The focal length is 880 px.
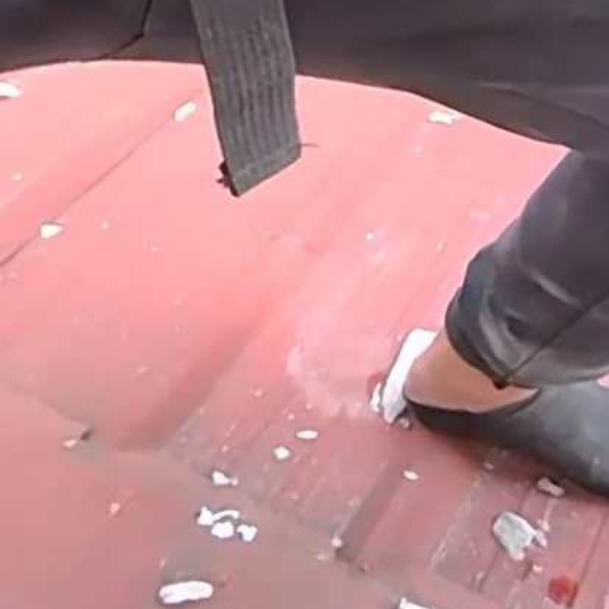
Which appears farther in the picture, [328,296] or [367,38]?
[328,296]

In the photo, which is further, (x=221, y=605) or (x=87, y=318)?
(x=87, y=318)

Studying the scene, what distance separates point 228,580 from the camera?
26.22 inches

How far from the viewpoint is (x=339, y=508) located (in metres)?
0.75

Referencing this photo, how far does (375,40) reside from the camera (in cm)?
29.1

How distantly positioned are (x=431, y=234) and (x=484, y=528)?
36.4cm

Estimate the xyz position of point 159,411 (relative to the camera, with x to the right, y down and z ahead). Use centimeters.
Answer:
(-12.6, 9.3, 82.2)

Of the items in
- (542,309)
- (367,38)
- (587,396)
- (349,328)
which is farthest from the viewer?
(349,328)

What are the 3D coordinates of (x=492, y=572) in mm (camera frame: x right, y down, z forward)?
(147, 207, 692)

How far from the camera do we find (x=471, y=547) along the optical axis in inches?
28.22

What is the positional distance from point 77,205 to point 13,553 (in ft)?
1.50

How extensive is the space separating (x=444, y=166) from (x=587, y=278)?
1.715ft

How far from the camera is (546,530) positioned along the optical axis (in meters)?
0.71

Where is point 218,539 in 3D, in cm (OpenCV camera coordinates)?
(-6.2, 17.4, 69.2)

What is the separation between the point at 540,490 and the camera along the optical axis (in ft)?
2.43

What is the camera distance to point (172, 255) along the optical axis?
1003 mm

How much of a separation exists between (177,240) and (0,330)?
207 millimetres

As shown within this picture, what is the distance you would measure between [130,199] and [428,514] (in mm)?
531

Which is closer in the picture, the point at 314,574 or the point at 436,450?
the point at 314,574

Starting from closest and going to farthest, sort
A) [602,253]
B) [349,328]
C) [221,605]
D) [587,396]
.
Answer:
1. [602,253]
2. [221,605]
3. [587,396]
4. [349,328]

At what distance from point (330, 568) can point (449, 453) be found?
16.7 centimetres

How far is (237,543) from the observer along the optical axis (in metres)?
0.69

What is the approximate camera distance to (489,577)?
27.16 inches
